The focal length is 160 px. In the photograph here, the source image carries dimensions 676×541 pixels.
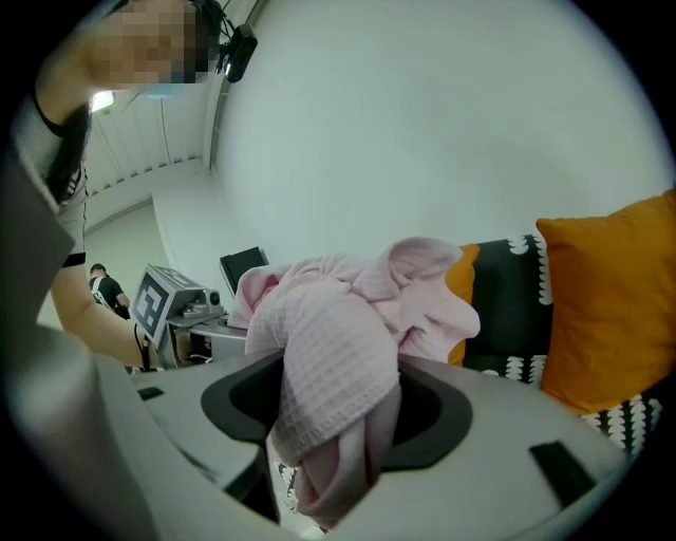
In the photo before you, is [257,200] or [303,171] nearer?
[303,171]

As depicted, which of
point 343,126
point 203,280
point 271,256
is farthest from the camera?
point 203,280

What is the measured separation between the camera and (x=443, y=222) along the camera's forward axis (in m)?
0.419

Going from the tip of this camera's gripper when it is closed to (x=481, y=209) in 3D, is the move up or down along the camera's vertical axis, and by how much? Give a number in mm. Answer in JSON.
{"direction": "up", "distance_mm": 208}

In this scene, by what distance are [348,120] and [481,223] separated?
0.595m

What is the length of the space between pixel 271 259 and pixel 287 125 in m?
1.033

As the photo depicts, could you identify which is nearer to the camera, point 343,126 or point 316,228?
point 343,126

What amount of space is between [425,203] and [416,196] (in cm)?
3.6

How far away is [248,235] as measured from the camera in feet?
5.174

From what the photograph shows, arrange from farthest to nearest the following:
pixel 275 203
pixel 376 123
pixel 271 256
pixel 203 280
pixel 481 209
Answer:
pixel 203 280, pixel 271 256, pixel 275 203, pixel 376 123, pixel 481 209

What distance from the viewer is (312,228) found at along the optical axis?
0.882 m

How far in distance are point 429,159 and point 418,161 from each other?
3.3 centimetres

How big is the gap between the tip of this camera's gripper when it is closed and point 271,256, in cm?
136.9

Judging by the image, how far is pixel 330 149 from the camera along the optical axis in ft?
2.001

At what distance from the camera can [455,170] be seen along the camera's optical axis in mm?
336

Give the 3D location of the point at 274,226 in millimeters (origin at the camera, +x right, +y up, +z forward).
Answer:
(-491, 318, 1159)

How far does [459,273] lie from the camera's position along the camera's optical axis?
261 mm

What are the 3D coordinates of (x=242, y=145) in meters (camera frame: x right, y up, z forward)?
(-0.892, 1.148, 1.139)

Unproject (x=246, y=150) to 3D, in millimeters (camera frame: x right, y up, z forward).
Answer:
(-810, 1044, 1112)

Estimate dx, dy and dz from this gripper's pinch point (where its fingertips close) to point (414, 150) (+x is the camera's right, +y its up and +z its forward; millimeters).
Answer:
(239, 408, 284)

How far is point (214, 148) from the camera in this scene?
1.715 metres

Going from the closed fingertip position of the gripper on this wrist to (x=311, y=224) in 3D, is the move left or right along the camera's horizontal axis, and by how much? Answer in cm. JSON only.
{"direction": "left", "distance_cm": 14.5}

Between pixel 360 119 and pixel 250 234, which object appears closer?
pixel 360 119

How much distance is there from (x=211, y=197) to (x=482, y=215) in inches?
123.52

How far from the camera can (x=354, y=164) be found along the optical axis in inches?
22.16

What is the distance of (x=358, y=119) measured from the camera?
465 mm

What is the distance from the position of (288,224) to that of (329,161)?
517 millimetres
